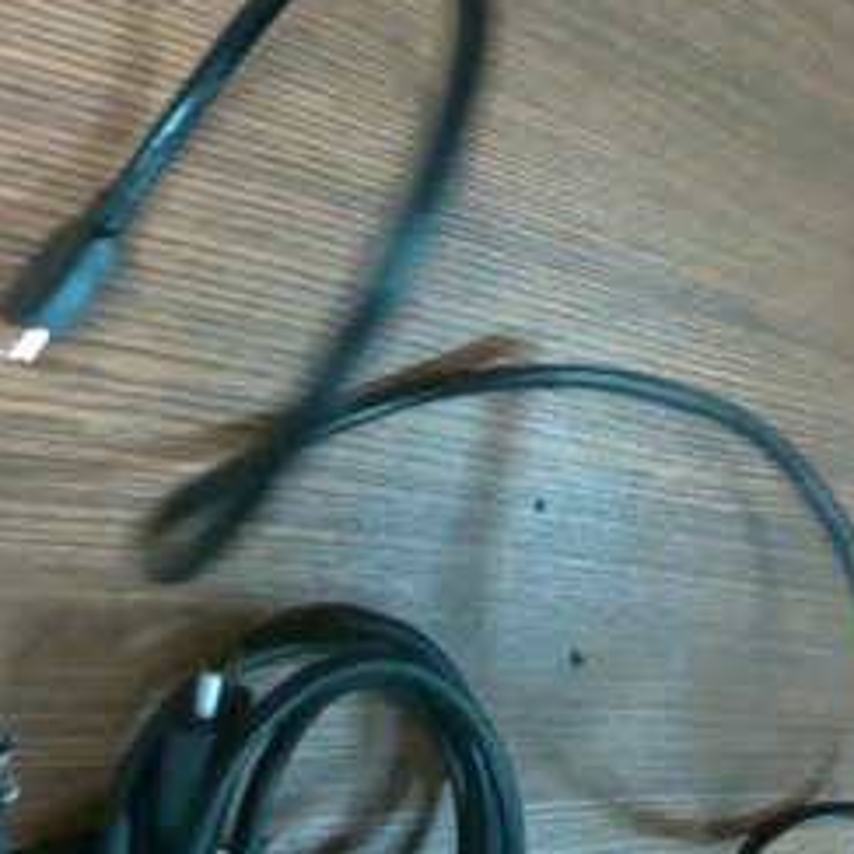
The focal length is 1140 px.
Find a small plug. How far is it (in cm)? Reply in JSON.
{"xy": [57, 285], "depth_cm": 20.0}
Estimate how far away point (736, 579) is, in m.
0.333
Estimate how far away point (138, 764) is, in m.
0.206
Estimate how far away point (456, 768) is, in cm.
26.1
